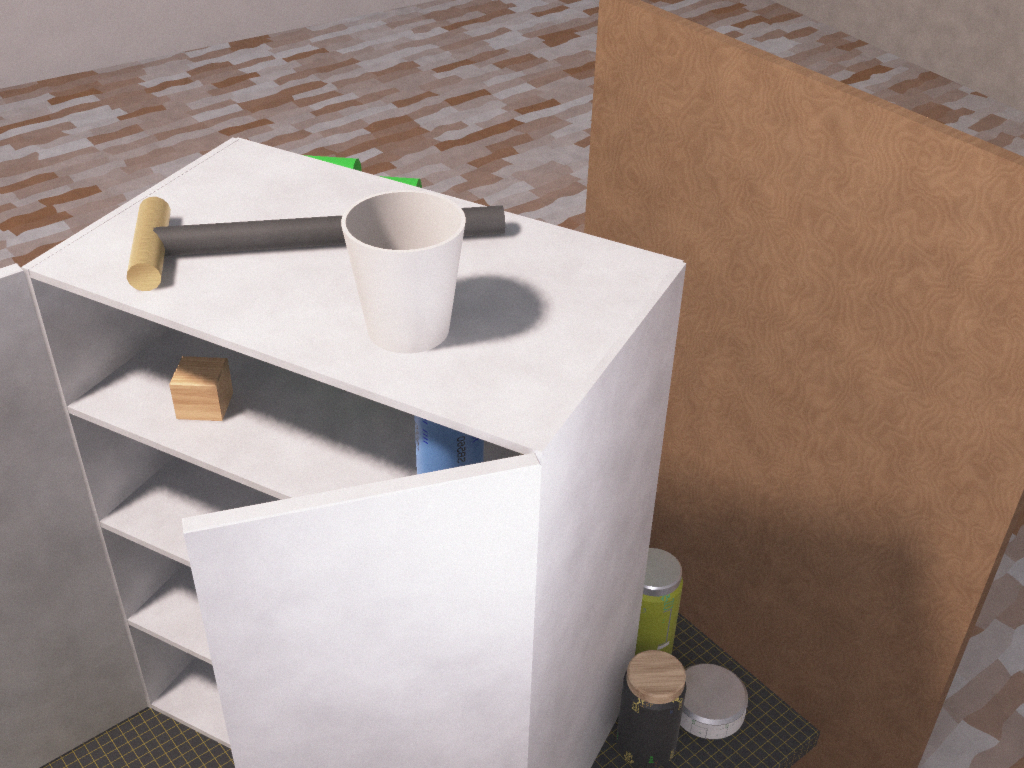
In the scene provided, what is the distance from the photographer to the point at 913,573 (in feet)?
4.959

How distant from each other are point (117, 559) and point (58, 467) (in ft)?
0.480

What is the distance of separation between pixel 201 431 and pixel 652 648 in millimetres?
606

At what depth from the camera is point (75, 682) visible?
1.228 m

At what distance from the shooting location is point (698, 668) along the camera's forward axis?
133.8 centimetres

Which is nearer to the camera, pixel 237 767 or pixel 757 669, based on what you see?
pixel 237 767

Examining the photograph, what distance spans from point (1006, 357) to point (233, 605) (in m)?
0.906

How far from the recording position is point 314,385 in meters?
1.078

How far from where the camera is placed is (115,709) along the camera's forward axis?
50.71 inches

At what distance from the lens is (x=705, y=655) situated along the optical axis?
4.584ft

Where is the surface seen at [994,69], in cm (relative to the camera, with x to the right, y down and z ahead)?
(178.2, -116.2, 425.5)

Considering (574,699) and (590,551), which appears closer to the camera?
(590,551)

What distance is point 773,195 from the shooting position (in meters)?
1.451

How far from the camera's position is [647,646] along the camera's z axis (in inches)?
52.81

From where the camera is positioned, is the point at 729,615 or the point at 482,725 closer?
the point at 482,725

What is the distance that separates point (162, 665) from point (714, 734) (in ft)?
2.069

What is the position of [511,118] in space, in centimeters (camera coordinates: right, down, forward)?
(-0.2, -94.2, 408.9)

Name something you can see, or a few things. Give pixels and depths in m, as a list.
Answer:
- jar (651,709): 1.202 m
- hammer (249,236): 0.969 m
